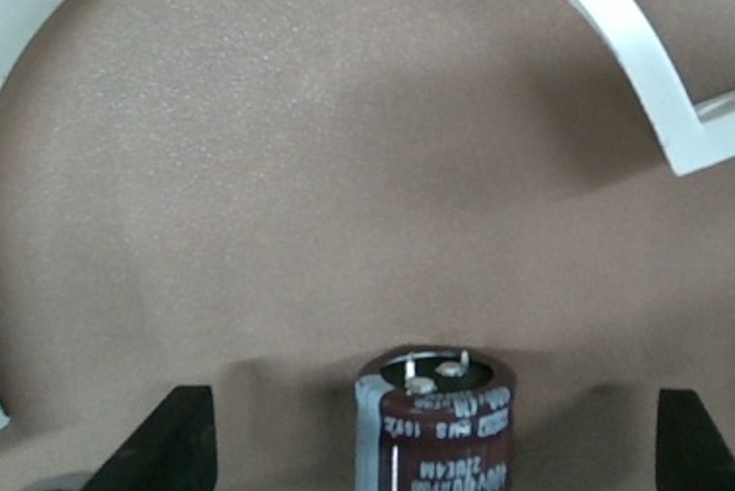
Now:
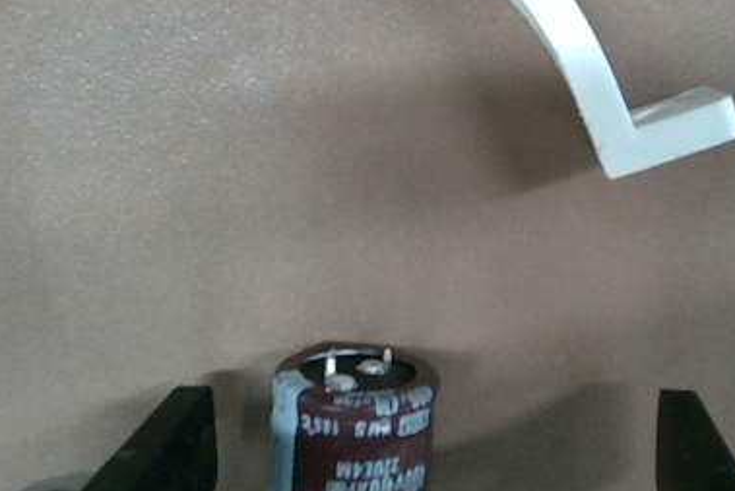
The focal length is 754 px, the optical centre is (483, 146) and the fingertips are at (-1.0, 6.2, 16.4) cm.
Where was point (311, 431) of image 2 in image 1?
[394, 433]
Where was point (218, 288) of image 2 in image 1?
[300, 296]
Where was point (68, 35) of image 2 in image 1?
[150, 62]
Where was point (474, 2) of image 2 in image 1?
[533, 6]
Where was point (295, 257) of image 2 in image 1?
[371, 263]
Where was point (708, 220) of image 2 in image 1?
out of view
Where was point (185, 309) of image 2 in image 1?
[270, 318]
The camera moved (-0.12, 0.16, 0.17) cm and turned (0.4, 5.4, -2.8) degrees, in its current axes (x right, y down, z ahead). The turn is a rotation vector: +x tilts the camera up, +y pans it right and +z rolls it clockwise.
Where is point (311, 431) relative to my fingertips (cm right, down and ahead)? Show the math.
Match in image 1: (394, 433)
Lens distortion: small
Without the rotation = (394, 433) rotated by (-0.4, -5.4, 2.8) degrees = (306, 437)
Parallax in y = 437 − 431 = 6 px, too small to triangulate
Depth by eye ≈ 12.6 cm
Right of the camera = (x − centre x) × depth ÷ focal length = (311 − 483) × 12.6 ÷ 754 = -2.9 cm
Down from the camera = (y − centre y) × depth ÷ focal length = (431 − 146) × 12.6 ÷ 754 = 4.8 cm
Offset = (right, down, depth) − fingertips = (-2.9, 4.8, 12.6) − (-1.0, 6.2, 16.4) = (-1.9, -1.4, -3.8) cm
If I closed now, would that point be between the fingertips? maybe
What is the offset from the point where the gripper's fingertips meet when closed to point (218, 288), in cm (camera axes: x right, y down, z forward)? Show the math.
Match in image 1: (300, 296)
Lens distortion: small
Without the rotation = (300, 296) rotated by (-0.4, -5.4, 2.8) degrees = (215, 295)
Parallax in y = 295 − 288 = 7 px, too small to triangulate
Depth by eye ≈ 15.1 cm
Right of the camera = (x − centre x) × depth ÷ focal length = (218 − 483) × 15.1 ÷ 754 = -5.3 cm
Down from the camera = (y − centre y) × depth ÷ focal length = (288 − 146) × 15.1 ÷ 754 = 2.8 cm
Offset = (right, down, depth) − fingertips = (-5.3, 2.8, 15.1) − (-1.0, 6.2, 16.4) = (-4.3, -3.4, -1.3) cm
If I closed now, would that point be between the fingertips? no
